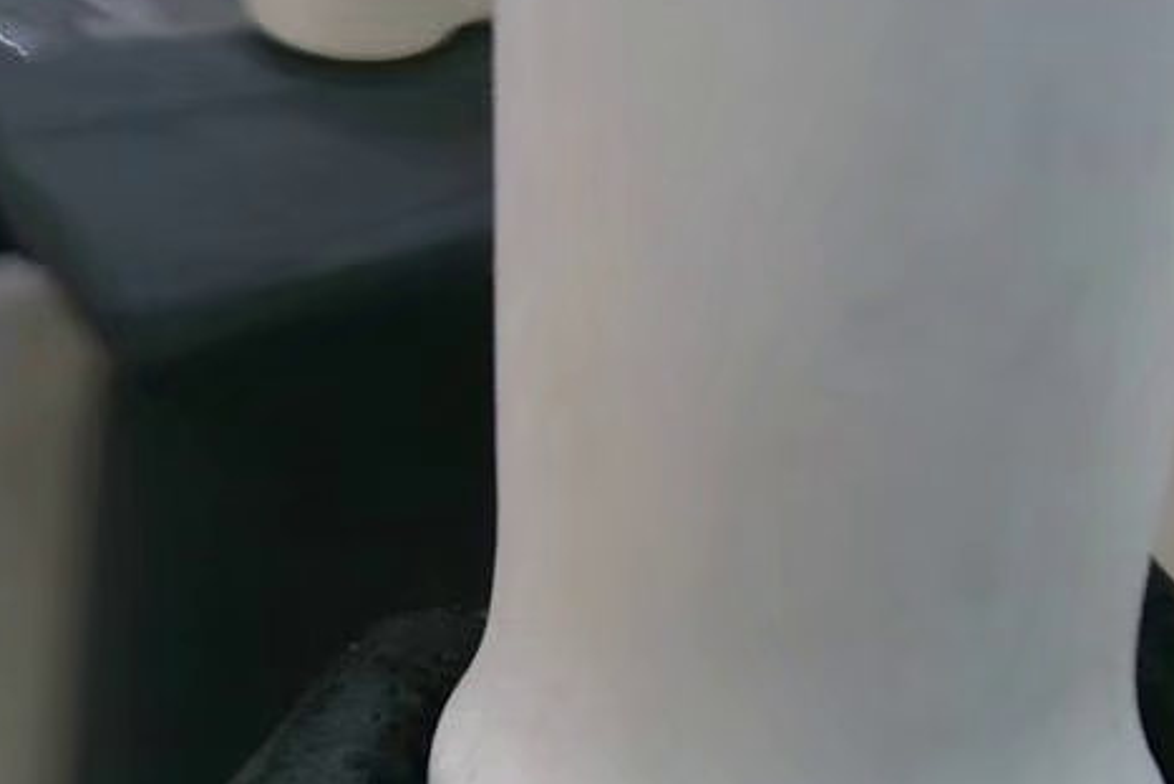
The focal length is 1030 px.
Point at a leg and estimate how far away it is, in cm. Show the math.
Position in the image: (827, 447)
Endpoints: (499, 514), (1144, 573)
Size in pixels = sqrt((1144 - 499)**2 + (573 - 514)**2) = 648 px
True size ~ 3.7 cm
Depth = focal length * true size / size in pixels = 1030 * 3.7 / 648 = 5.9 cm
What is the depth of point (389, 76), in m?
0.253
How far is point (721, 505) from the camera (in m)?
0.054
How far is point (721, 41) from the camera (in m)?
0.052
